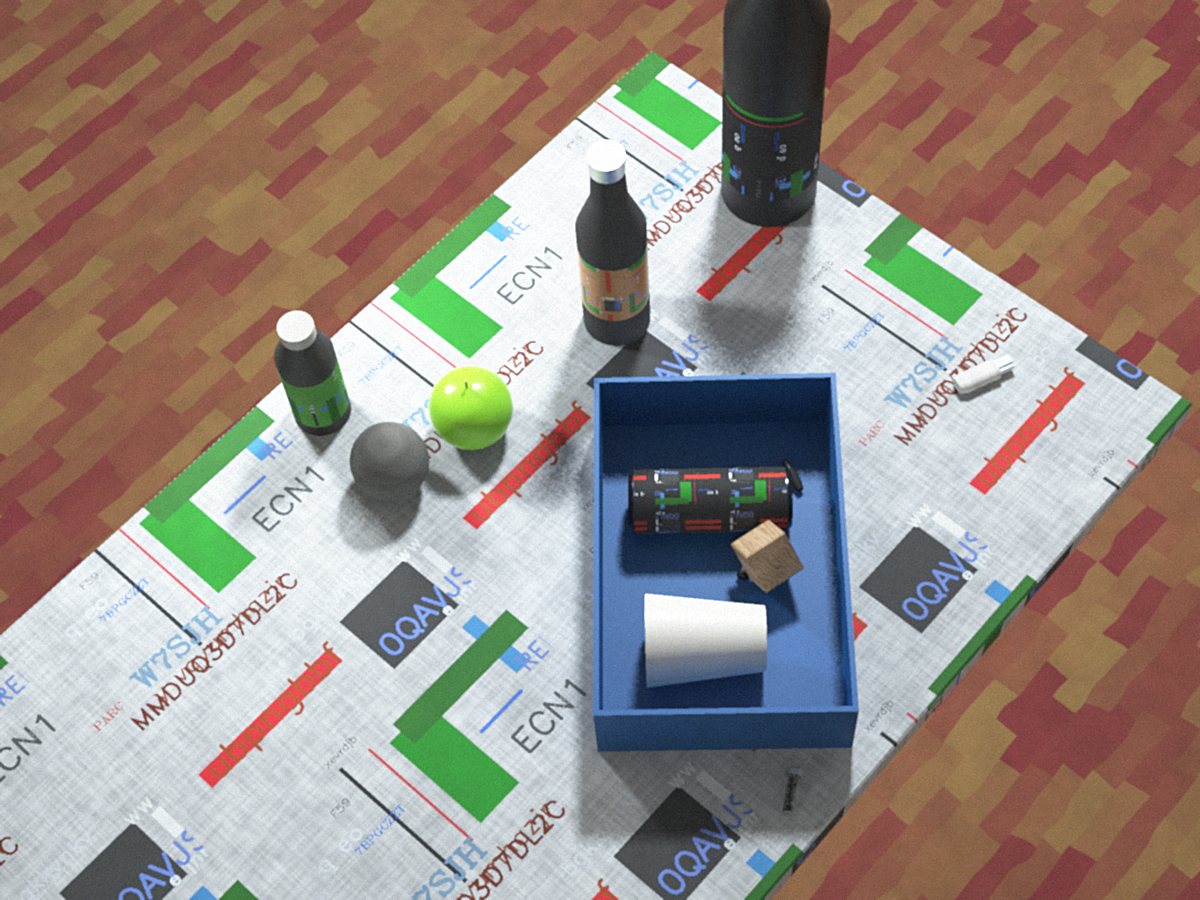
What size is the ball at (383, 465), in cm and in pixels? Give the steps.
Real size ~ 6.4 cm
Endpoints: (361, 488), (416, 433)
Size in the image = sqrt((416 - 361)**2 + (488 - 433)**2) = 78 px
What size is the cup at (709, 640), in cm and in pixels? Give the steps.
Real size ~ 9.4 cm
Endpoints: (645, 640), (766, 640)
Size in the image = 766 - 645 = 121 px
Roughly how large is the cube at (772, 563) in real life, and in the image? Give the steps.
Real size ~ 4.7 cm
Endpoints: (752, 531), (783, 581)
Size in the image = sqrt((783 - 752)**2 + (581 - 531)**2) = 59 px
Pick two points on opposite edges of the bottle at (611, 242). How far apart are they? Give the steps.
Real size ~ 5.9 cm
Endpoints: (576, 245), (647, 240)
Size in the image = sqrt((647 - 576)**2 + (245 - 240)**2) = 71 px
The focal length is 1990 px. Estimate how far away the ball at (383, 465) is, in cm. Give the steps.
Depth = focal length * real size / size in the image = 1990 * 6.4 / 78 = 163.3 cm
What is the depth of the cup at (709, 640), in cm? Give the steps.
Depth = focal length * real size / size in the image = 1990 * 9.4 / 121 = 154.6 cm
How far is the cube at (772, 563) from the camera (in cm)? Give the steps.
Depth = focal length * real size / size in the image = 1990 * 4.7 / 59 = 158.5 cm
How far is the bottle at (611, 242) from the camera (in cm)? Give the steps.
Depth = focal length * real size / size in the image = 1990 * 5.9 / 71 = 165.4 cm
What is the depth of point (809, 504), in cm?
166.3
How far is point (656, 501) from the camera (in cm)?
161.4
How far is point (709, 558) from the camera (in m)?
1.642
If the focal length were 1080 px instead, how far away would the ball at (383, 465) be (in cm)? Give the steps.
Depth = focal length * real size / size in the image = 1080 * 6.4 / 78 = 88.6 cm
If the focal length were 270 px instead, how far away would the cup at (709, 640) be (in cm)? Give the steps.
Depth = focal length * real size / size in the image = 270 * 9.4 / 121 = 21.0 cm
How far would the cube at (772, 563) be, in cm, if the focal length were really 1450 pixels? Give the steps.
Depth = focal length * real size / size in the image = 1450 * 4.7 / 59 = 115.5 cm
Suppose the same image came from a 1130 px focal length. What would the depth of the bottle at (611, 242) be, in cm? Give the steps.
Depth = focal length * real size / size in the image = 1130 * 5.9 / 71 = 93.9 cm
